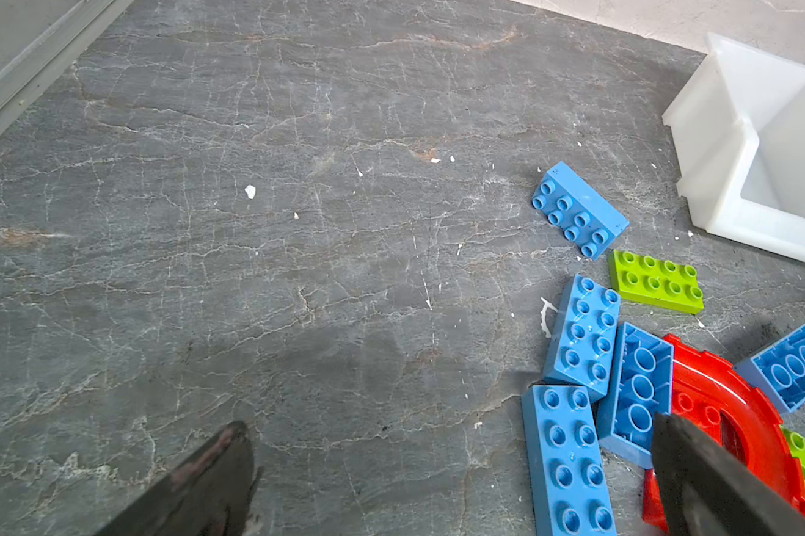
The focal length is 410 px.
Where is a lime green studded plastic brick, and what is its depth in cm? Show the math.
Pixel: (652, 281)
Edges: (611, 272), (702, 293)
Size in pixels = √((702 - 611)² + (293 - 272)²) = 93 px
True size ≈ 6.7 cm
Depth = focal length · true size / size in pixels = 410 · 6.7 / 93 = 29.5 cm
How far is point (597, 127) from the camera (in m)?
0.387
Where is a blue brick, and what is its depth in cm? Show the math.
Pixel: (570, 495)
Edges: (529, 468), (601, 460)
Size in pixels = √((601 - 529)² + (468 - 460)²) = 72 px
True size ≈ 3.5 cm
Depth = focal length · true size / size in pixels = 410 · 3.5 / 72 = 19.9 cm
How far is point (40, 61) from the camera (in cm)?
34.1
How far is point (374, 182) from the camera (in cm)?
29.3
